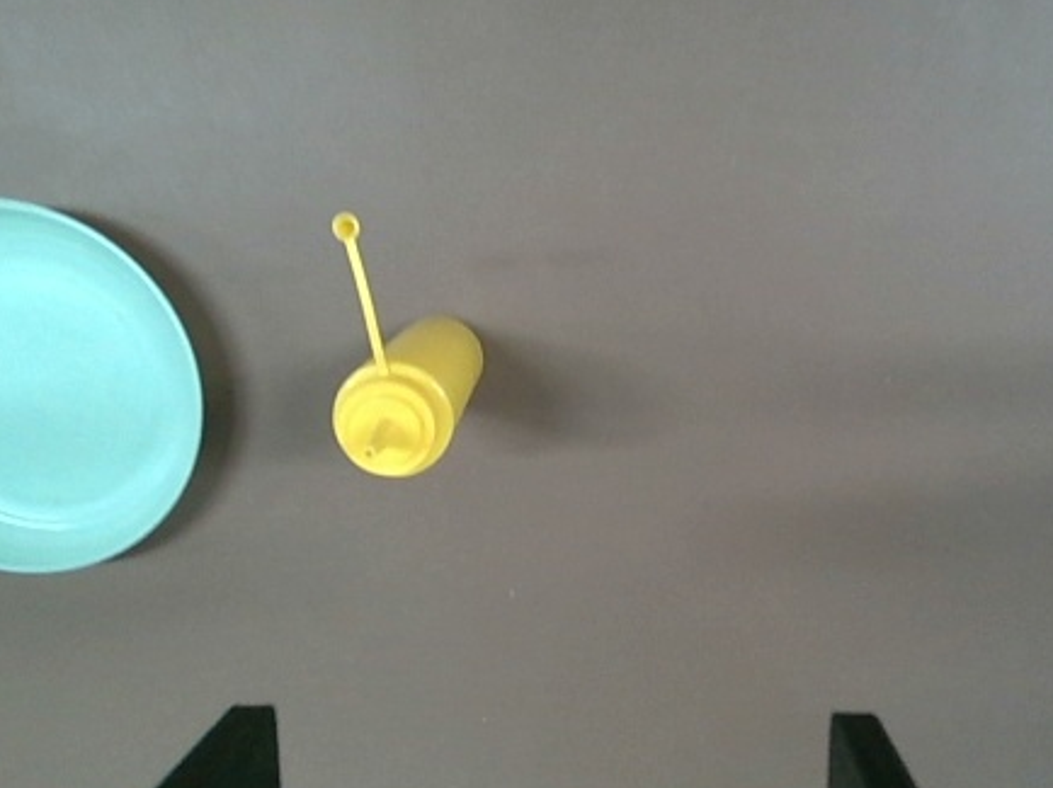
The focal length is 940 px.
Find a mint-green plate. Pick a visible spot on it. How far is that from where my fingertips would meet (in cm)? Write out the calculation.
Where the fingertips would meet: pixel (562, 733), depth ≈ 16.4 cm
Mint-green plate: pixel (23, 394), depth ≈ 50.8 cm
Forward = object depth − fingertip depth = 50.8 − 16.4 = 34.4 cm
Right of the fingertips ≈ -31.7 cm
Down from the fingertips ≈ -5.9 cm
Total distance = √(forward² + right² + down²) = √(34.4² + (-31.7)² + (-5.9)²) = 47.1 cm
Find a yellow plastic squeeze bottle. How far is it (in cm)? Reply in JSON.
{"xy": [401, 406], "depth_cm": 36.3}
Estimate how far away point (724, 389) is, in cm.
51.7
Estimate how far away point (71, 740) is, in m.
0.557
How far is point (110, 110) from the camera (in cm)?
48.2
